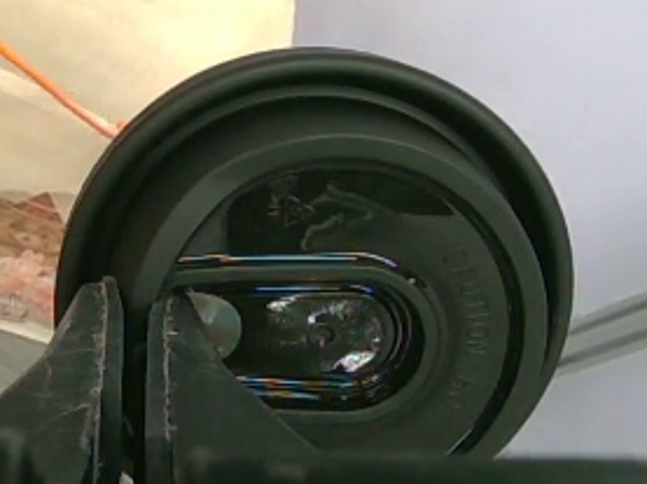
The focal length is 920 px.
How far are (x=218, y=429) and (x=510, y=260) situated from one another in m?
0.08

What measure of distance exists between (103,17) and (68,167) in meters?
0.11

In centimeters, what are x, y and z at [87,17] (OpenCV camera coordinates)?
(-12.5, -11.9, 46.9)

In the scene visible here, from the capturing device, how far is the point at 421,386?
0.17 metres

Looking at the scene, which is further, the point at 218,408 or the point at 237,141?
the point at 237,141

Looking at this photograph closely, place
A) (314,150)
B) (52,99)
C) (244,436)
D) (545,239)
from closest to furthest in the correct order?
(244,436) → (314,150) → (545,239) → (52,99)

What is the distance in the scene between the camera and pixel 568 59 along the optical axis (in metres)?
0.64

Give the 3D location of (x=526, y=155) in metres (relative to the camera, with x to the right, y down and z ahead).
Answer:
(0.033, -0.015, 0.160)

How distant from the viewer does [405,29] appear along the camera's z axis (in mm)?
660

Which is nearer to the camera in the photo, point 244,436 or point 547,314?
point 244,436

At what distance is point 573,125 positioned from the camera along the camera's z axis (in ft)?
2.22

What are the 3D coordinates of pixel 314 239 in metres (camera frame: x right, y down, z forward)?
(-0.002, 0.000, 0.154)

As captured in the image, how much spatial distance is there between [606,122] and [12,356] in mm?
433

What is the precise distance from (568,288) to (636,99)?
1.676 ft

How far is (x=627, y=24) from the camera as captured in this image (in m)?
0.60

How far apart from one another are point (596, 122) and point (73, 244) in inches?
22.51

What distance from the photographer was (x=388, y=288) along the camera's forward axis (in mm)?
155

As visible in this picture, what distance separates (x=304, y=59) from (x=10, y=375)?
0.49m

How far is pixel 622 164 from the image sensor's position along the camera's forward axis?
2.255ft

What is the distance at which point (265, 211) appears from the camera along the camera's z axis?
151 mm

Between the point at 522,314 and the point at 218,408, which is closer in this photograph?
the point at 218,408

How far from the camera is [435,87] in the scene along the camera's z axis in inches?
6.03

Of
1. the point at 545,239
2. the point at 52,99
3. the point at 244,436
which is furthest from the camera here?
the point at 52,99
